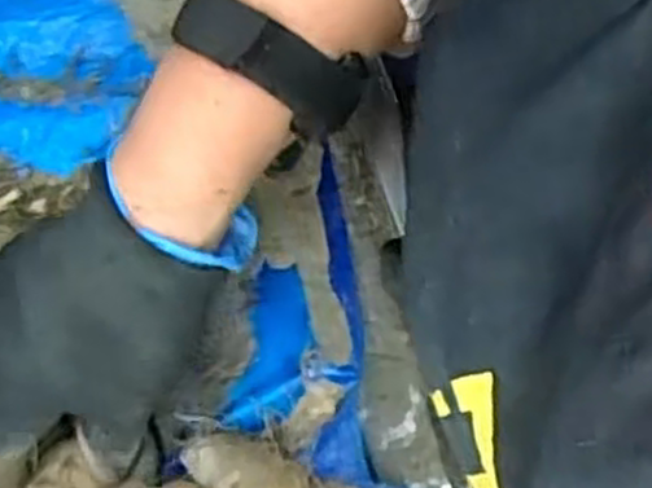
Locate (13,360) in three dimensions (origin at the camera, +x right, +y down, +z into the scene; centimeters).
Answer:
(-10.6, 4.0, 34.6)

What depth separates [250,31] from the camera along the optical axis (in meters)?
0.328

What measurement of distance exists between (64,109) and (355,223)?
0.470ft

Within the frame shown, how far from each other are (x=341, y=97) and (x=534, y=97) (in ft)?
0.507

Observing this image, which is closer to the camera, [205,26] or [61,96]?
[205,26]

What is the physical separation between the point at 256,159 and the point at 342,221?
10.5cm

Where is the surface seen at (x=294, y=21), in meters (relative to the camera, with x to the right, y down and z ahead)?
(-0.010, -0.073, 0.335)

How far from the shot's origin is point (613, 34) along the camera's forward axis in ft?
0.637

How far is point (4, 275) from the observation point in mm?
371

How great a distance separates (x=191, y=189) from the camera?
0.342 metres

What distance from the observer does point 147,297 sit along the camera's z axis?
0.346 metres

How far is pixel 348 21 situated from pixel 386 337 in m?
0.159

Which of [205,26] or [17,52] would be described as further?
[17,52]

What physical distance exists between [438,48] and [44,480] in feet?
0.791

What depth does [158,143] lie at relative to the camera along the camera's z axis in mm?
344

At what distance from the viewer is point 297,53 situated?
1.105 feet

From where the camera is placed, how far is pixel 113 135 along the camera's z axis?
0.463m

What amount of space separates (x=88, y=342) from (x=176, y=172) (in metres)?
0.065

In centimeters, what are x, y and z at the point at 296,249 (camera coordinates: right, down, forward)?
(-1.3, 0.2, 44.6)

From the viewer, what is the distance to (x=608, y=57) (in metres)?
0.195
